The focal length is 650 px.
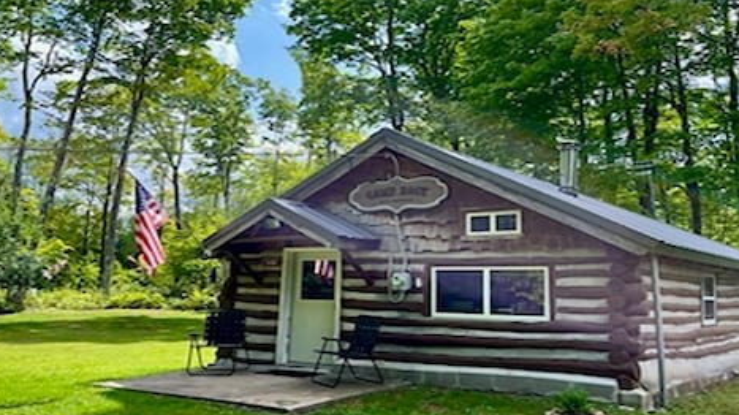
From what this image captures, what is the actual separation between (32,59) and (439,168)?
77.0 feet

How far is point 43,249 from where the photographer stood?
2310cm

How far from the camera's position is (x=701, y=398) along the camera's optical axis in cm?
903

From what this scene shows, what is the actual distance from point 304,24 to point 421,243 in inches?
766

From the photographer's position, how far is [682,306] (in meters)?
9.65

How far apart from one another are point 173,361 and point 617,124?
55.6 ft

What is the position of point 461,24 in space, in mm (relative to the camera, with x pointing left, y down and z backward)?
(-3307, -6608, -23753)

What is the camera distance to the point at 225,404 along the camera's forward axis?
7560 millimetres

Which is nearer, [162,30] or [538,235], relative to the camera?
[538,235]

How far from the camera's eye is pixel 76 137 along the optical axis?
3158 cm

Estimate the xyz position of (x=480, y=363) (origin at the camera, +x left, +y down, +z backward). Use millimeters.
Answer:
(-1527, 2156, -8988)

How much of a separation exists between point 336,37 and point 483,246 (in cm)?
1890

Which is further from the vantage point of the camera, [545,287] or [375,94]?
[375,94]

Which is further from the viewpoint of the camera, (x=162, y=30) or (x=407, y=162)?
(x=162, y=30)

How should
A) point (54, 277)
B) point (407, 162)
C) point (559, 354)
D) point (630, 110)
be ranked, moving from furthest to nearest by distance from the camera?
1. point (54, 277)
2. point (630, 110)
3. point (407, 162)
4. point (559, 354)

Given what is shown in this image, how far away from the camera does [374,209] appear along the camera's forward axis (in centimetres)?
1026

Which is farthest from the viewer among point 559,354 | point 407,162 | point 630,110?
point 630,110

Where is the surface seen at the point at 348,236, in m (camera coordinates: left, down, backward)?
(0.30, 0.42, -9.25)

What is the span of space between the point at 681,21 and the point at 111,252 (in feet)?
73.0

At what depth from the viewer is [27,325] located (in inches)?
743

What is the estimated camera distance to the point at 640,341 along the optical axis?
8.05 meters

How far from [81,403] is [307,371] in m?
3.39

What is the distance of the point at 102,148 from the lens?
32.5 meters
